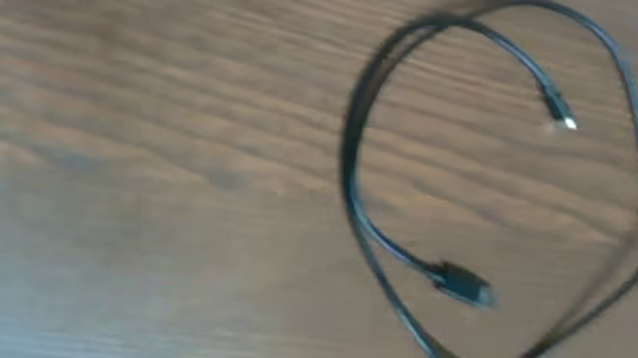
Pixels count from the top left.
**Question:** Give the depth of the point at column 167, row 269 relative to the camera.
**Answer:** It's 36.1 centimetres away.

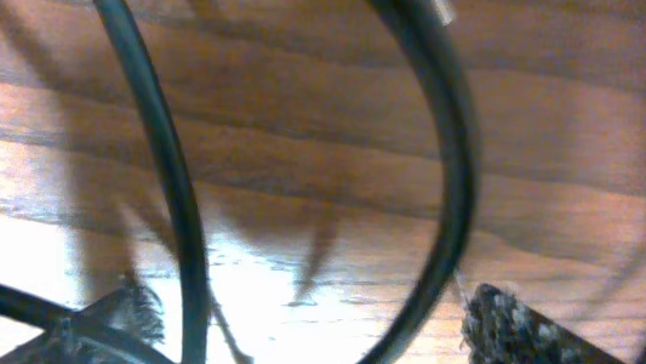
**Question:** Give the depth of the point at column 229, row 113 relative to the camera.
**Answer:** It's 8.7 centimetres away.

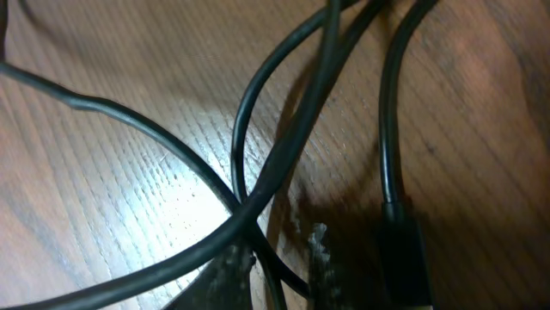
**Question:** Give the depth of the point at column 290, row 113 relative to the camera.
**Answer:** It's 11.0 centimetres away.

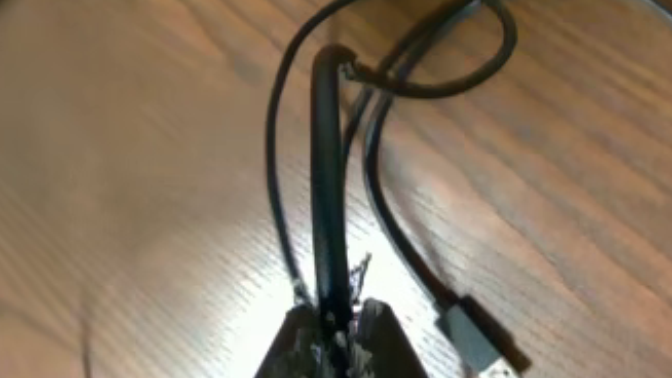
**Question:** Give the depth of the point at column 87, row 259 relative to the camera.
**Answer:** It's 36.3 centimetres away.

